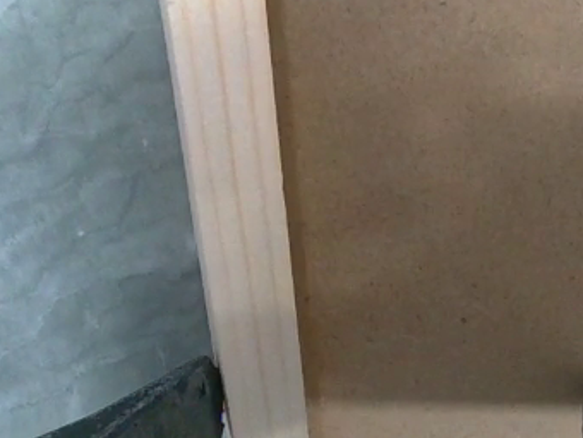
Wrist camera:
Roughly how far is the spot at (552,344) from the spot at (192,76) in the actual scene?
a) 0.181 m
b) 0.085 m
b)
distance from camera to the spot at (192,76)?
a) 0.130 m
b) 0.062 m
a)
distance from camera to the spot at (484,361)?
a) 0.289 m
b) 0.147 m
b)
